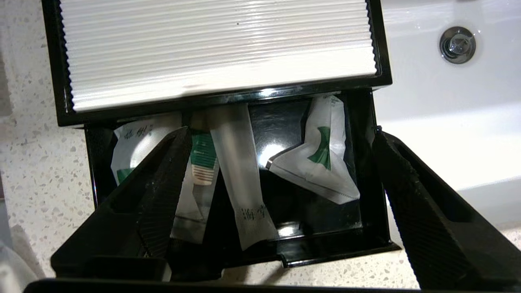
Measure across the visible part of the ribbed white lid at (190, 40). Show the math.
Actual size: about 20.5 cm
Opposite edges: (66, 56), (369, 18)
Apparent size = sqrt((369 - 66)^2 + (56 - 18)^2) = 305 px
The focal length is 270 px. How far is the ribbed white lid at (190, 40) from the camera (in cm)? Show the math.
Depth = focal length * actual size / apparent size = 270 * 20.5 / 305 = 18.1 cm
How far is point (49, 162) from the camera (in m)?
0.230
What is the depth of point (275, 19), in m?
0.179
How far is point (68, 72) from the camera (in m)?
0.170
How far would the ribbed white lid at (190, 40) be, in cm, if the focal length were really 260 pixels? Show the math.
Depth = focal length * actual size / apparent size = 260 * 20.5 / 305 = 17.5 cm
